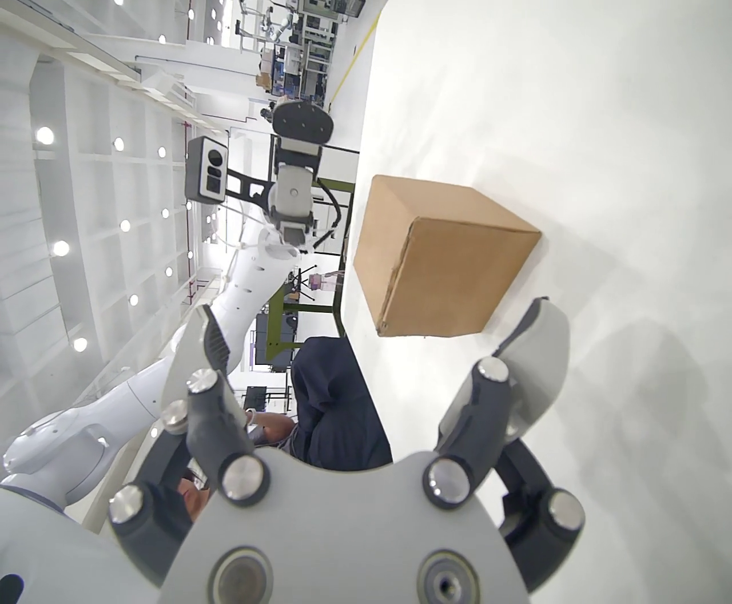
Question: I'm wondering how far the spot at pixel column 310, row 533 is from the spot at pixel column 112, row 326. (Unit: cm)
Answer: Best guess: 648.6 cm.

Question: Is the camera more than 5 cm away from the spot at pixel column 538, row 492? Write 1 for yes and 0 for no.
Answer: 1

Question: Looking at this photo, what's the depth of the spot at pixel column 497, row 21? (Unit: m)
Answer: 0.176 m, roughly.

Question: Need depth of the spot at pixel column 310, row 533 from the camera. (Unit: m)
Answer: Estimated at 0.049 m.

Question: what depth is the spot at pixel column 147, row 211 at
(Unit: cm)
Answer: The depth is 534.6 cm.

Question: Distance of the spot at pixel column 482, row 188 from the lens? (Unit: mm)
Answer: That's 197 mm.

